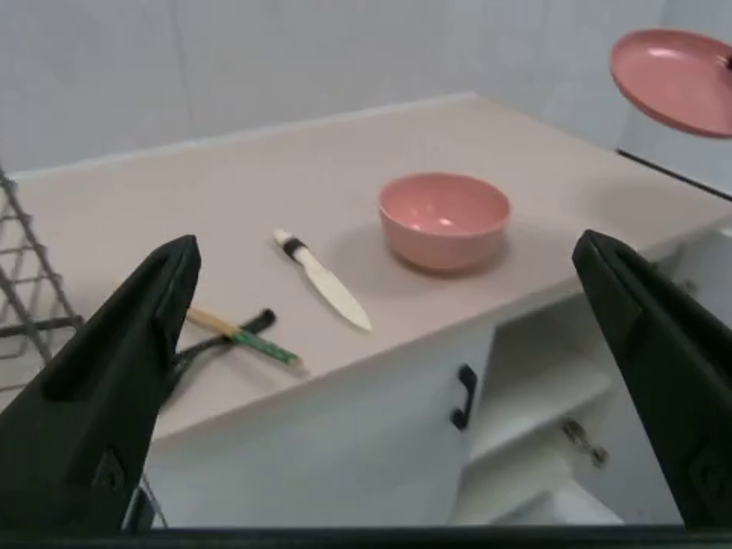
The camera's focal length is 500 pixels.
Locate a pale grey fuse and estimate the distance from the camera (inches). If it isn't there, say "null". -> null
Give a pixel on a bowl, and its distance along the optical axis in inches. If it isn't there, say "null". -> (443, 218), 25 inches
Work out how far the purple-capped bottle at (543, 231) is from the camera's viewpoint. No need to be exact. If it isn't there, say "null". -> null
